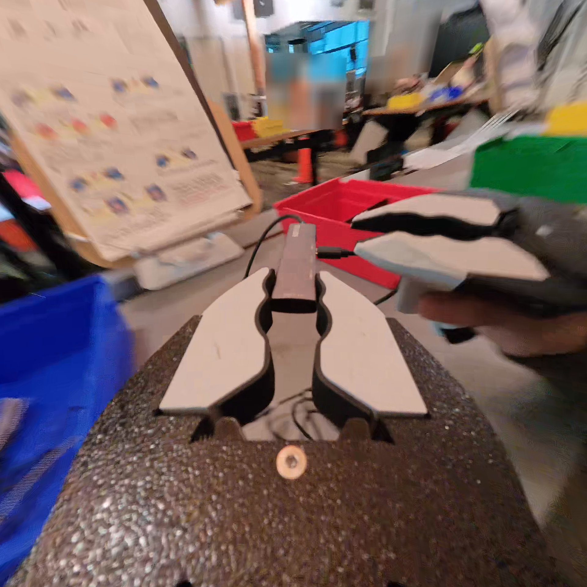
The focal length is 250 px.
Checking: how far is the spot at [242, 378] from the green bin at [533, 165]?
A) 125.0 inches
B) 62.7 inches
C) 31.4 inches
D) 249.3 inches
C)
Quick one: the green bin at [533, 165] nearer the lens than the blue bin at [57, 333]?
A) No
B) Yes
A)
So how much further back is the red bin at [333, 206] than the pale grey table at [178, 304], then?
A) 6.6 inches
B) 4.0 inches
A)
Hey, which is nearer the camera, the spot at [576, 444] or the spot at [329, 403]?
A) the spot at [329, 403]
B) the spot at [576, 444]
A)
